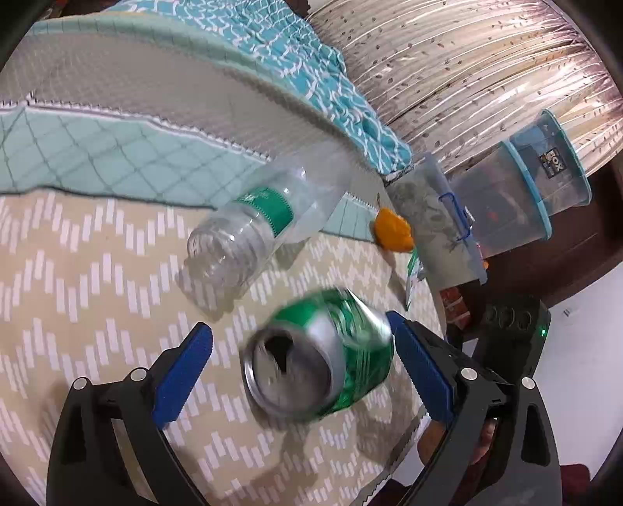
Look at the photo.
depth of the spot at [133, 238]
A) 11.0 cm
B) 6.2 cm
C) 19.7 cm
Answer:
A
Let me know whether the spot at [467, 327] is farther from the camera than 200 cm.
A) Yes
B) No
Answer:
B
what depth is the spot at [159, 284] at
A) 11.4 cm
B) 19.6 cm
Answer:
A
